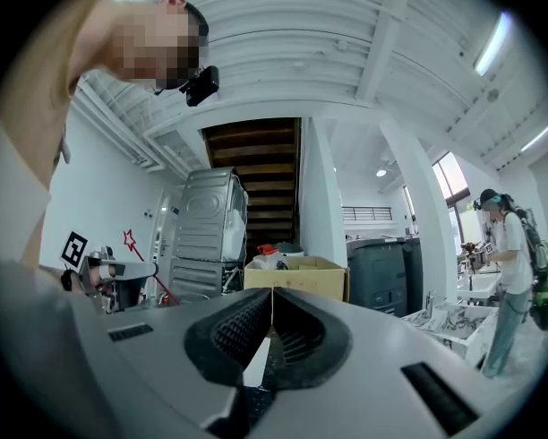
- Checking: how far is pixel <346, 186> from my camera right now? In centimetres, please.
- 566 centimeters
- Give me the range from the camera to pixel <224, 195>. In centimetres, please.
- 110 centimeters
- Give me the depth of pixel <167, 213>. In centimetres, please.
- 237 centimeters
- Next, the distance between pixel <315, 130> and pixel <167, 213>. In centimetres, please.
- 296 centimeters
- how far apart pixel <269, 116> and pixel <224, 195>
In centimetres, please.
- 104 centimeters
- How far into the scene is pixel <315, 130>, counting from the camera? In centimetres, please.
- 119 centimeters
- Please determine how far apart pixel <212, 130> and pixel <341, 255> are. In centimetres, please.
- 216 centimeters
